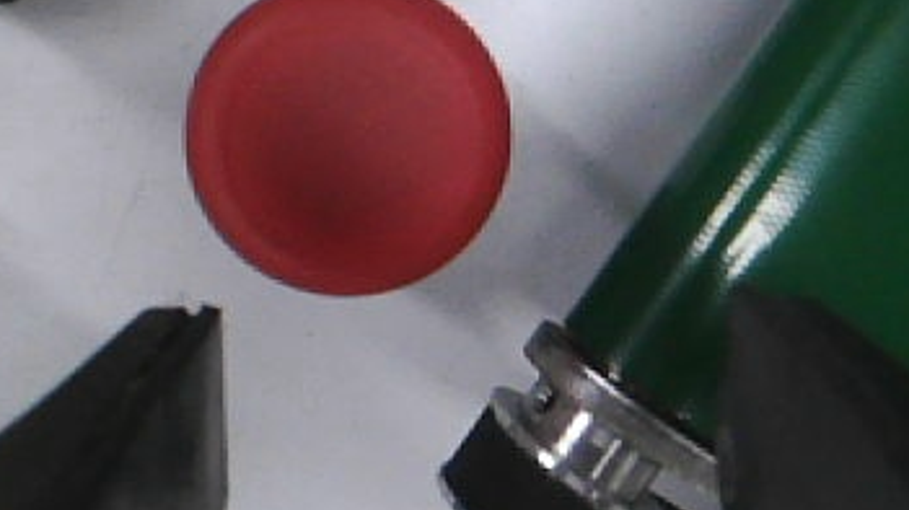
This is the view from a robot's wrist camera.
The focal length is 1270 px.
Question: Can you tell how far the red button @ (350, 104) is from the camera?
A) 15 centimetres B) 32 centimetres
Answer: A)

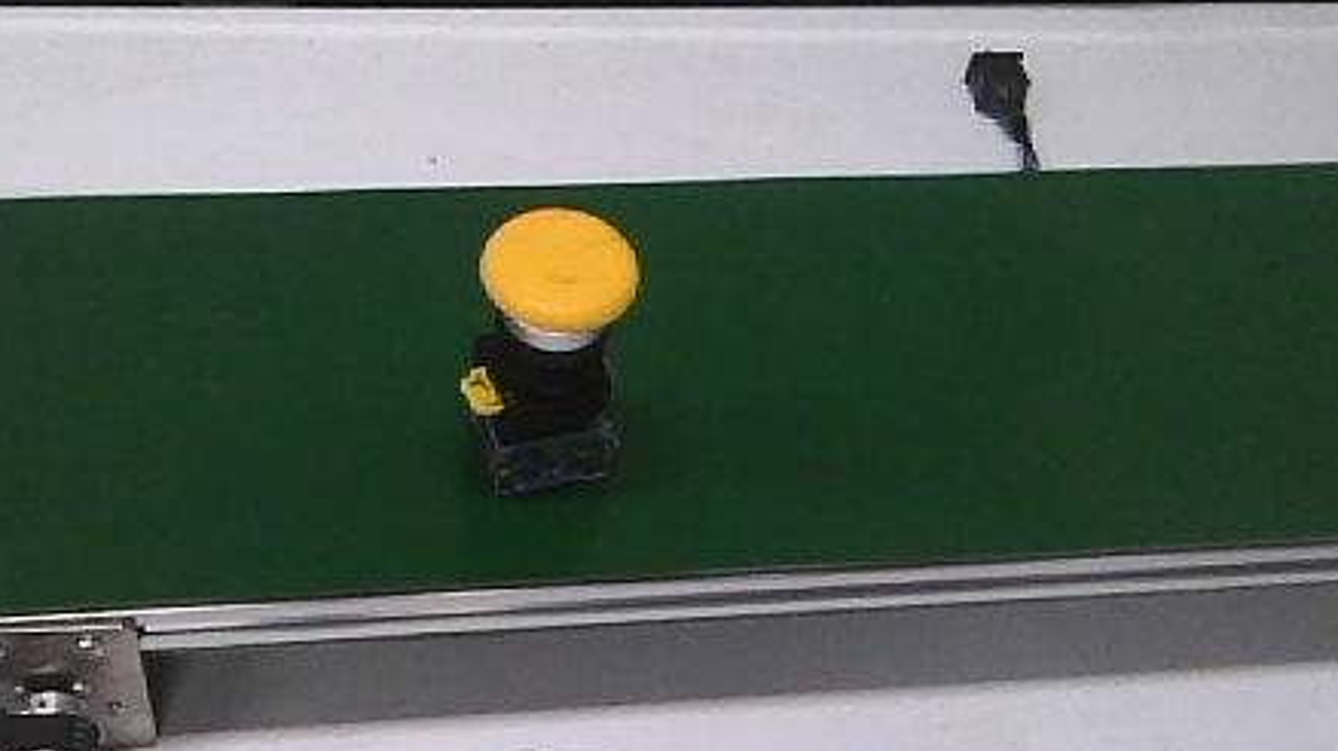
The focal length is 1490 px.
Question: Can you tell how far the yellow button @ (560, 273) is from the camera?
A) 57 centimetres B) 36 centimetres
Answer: B)

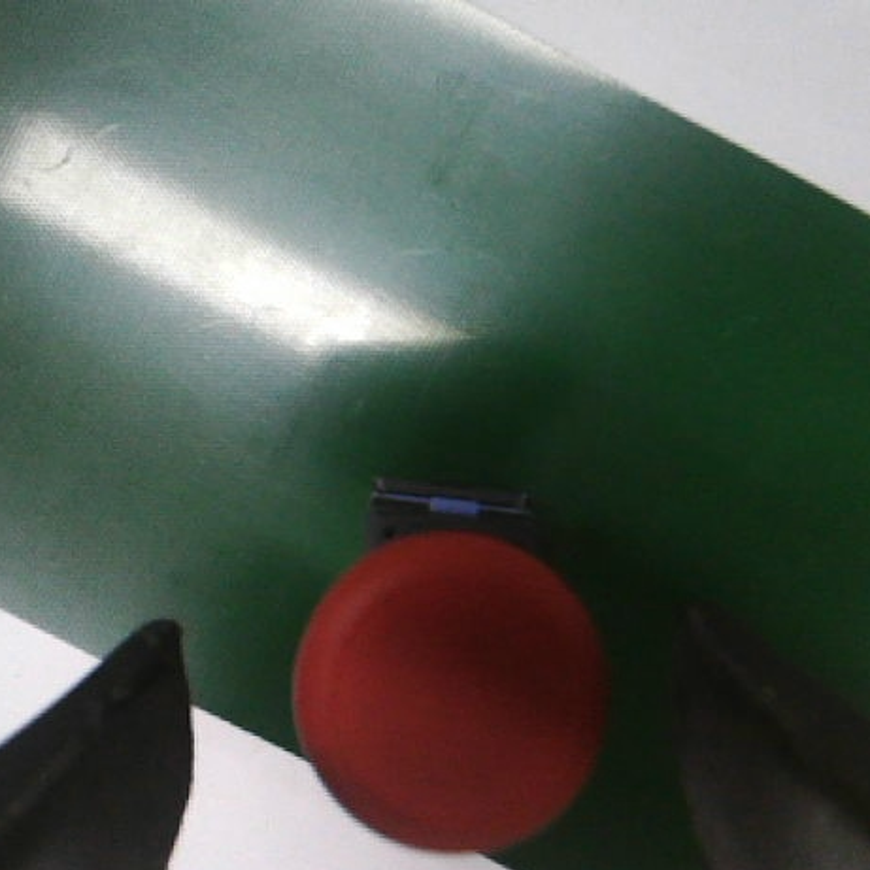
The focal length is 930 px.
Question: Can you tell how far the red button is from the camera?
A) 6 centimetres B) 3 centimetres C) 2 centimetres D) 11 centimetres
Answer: D)

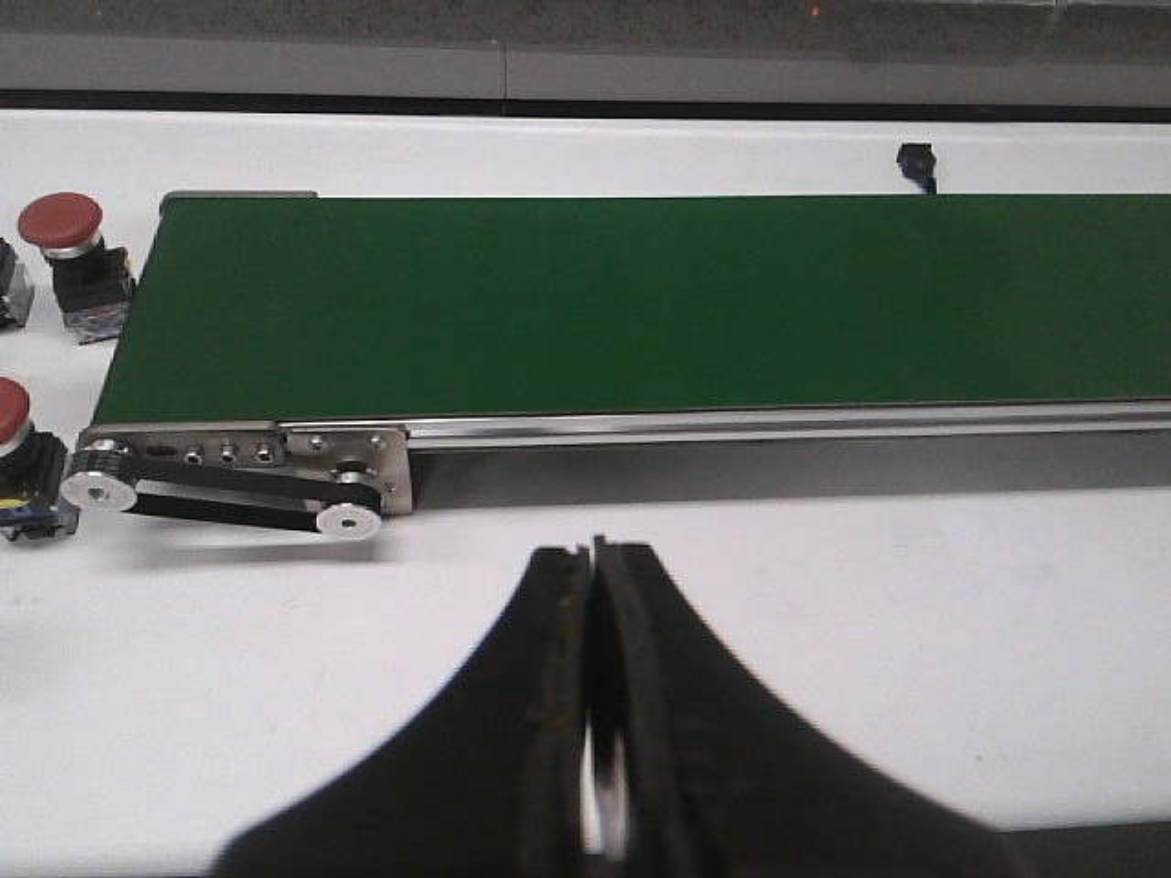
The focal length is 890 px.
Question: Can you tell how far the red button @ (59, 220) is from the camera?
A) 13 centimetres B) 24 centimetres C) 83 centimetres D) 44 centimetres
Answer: D)

